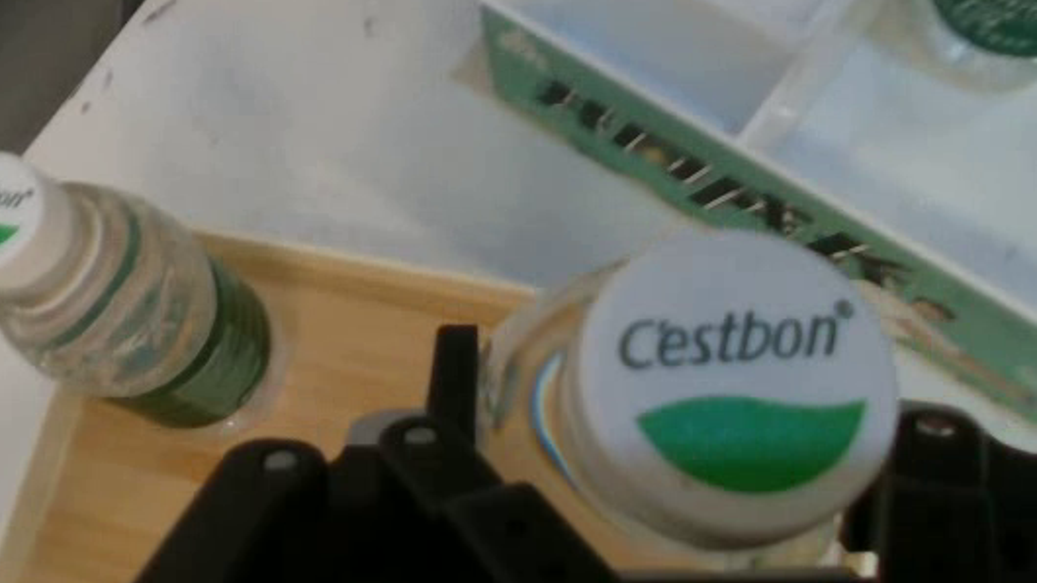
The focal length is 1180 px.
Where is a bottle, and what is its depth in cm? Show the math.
Pixel: (112, 300)
Edges: (43, 370), (149, 205)
Span in pixels = sqrt((149 - 43)^2 + (370 - 205)^2) = 196 px
Real span ≈ 5.5 cm
Depth = focal length * real span / span in pixels = 1180 * 5.5 / 196 = 33.1 cm
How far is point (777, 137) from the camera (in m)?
0.44
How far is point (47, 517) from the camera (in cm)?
46.4
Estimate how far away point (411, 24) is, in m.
0.52
